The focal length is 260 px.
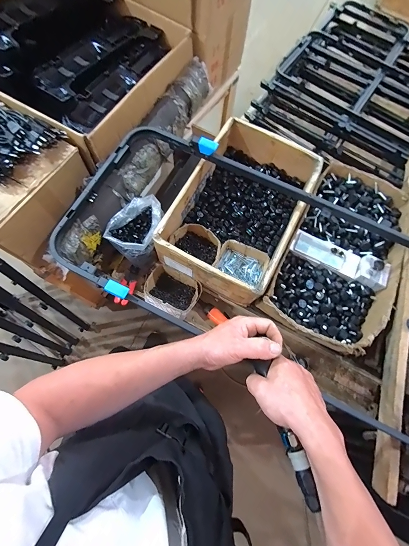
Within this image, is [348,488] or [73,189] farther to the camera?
[73,189]

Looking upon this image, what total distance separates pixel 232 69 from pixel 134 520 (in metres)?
1.471

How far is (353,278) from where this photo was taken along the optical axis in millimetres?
828

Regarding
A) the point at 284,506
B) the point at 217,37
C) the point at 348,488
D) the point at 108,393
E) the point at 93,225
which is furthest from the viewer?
the point at 284,506

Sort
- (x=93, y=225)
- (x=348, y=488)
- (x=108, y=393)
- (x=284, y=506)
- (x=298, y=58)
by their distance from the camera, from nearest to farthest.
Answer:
(x=348, y=488)
(x=108, y=393)
(x=93, y=225)
(x=284, y=506)
(x=298, y=58)

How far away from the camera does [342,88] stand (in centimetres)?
171.5

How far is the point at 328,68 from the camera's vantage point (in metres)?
1.674

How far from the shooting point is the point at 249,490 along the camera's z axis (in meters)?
1.224

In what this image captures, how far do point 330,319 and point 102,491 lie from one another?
712 mm

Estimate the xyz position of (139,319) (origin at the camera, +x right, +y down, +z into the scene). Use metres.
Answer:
(-0.374, 0.265, 1.500)

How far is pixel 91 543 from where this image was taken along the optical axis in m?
0.221

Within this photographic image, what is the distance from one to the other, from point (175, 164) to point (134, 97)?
1.088 ft

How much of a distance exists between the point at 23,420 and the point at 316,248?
2.707ft

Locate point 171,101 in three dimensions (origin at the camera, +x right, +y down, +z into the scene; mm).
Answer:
(-110, -578, 881)

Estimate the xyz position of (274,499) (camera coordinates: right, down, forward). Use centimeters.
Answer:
(31.3, 100.6, 116.0)

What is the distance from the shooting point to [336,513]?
0.286 meters

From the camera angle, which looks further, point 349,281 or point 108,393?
point 349,281

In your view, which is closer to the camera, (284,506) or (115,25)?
(115,25)

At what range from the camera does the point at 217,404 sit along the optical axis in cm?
145.2

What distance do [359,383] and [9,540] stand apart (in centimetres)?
93.0

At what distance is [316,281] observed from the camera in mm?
815

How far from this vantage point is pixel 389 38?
1763 mm

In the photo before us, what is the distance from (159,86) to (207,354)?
903mm
